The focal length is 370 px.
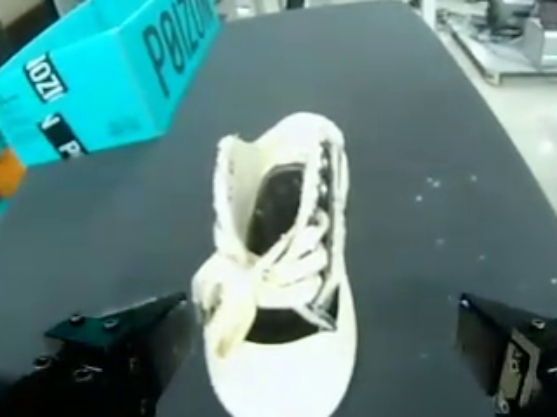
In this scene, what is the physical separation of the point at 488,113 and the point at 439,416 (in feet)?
1.088

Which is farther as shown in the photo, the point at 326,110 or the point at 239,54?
the point at 239,54

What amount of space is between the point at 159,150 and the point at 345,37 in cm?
35.7

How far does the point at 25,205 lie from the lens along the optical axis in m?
0.429

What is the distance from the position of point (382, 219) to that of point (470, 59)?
1951 mm

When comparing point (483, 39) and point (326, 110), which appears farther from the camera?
point (483, 39)

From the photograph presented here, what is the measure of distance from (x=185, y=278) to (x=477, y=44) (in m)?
2.137

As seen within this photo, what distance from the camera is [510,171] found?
303mm

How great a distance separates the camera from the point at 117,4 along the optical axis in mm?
664

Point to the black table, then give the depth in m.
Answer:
[469, 145], 0.336 m

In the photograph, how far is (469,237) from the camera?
0.883 feet

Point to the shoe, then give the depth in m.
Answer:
[279,266], 0.197 m

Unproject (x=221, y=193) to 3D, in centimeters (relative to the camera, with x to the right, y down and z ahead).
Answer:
(-3.5, -0.9, 22.5)

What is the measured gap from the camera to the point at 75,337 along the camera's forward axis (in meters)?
0.071

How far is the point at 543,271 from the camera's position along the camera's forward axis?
0.230 meters

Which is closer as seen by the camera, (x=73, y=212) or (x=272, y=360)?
(x=272, y=360)

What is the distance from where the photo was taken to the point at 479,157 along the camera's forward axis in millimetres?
323

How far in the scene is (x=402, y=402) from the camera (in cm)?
20.1

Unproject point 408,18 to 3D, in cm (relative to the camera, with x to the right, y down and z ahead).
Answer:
(23.6, -35.4, 58.8)
